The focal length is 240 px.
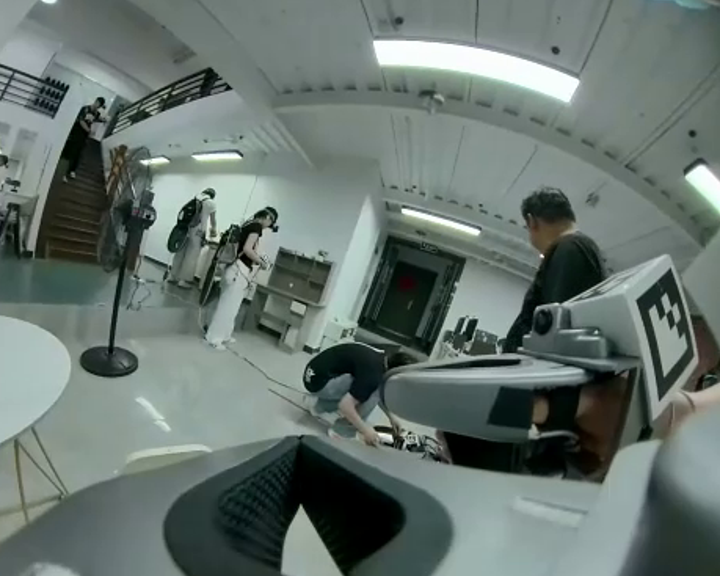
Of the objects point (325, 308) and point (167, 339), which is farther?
point (325, 308)

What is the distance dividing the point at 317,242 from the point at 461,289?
3640 millimetres

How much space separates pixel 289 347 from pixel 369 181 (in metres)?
2.541

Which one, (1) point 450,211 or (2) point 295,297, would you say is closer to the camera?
(2) point 295,297

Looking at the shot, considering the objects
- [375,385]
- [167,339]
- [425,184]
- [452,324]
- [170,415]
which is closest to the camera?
[170,415]

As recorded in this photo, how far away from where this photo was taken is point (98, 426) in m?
0.545

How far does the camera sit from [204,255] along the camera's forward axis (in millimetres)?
3398

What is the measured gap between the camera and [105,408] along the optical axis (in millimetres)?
658

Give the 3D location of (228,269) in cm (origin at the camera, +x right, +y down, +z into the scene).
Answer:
(-121.0, -20.7, 199.1)

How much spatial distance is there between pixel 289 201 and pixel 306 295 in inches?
58.86

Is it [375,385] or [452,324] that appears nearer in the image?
[375,385]

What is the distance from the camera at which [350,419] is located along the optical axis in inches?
54.66

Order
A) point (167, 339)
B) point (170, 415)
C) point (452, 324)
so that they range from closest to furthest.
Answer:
point (170, 415) < point (167, 339) < point (452, 324)

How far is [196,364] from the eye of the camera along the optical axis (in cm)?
156.5

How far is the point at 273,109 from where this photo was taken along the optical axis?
2.229 m

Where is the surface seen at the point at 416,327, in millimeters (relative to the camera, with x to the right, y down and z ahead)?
(1418, 948, 5926)

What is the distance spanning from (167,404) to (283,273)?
7.945ft

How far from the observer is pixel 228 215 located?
3632 mm

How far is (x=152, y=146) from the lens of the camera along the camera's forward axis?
350.2 cm

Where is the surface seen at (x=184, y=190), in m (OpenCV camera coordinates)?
(-3.454, -2.163, 3.927)

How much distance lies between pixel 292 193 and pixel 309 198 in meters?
0.310

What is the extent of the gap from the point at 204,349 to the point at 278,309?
51.59 inches

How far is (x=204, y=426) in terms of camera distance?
98.2 cm
